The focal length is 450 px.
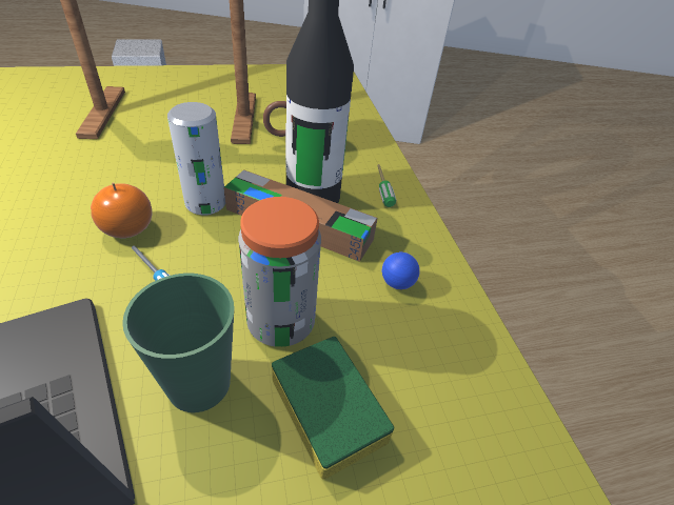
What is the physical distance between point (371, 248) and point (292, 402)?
0.242m

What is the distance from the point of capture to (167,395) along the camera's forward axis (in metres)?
0.375

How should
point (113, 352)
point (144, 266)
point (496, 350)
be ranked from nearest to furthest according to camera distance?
point (113, 352), point (496, 350), point (144, 266)

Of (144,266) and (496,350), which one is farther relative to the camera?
(144,266)

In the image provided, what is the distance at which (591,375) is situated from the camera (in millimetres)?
1422

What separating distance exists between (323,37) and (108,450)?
1.404 feet

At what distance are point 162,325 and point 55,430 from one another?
0.603 feet

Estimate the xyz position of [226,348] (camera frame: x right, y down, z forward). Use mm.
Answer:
(-87, 76, 352)

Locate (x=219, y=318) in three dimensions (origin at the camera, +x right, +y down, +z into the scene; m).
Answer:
(-0.101, 0.057, 0.386)

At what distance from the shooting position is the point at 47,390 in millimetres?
386

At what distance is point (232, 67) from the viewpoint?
0.910 m

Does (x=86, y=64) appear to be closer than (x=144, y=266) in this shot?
No

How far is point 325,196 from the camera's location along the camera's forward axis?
1.934 feet

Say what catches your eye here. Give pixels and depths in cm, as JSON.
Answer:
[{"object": "screwdriver", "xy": [387, 190], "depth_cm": 62.4}, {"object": "ball", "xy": [400, 270], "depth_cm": 48.9}, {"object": "box", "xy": [334, 218], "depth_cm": 54.0}, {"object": "can", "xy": [198, 157], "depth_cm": 51.8}]

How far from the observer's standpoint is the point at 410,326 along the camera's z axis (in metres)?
0.482

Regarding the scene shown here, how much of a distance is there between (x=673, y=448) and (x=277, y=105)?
1.435 metres

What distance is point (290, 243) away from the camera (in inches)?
13.91

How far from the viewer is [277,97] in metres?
0.835
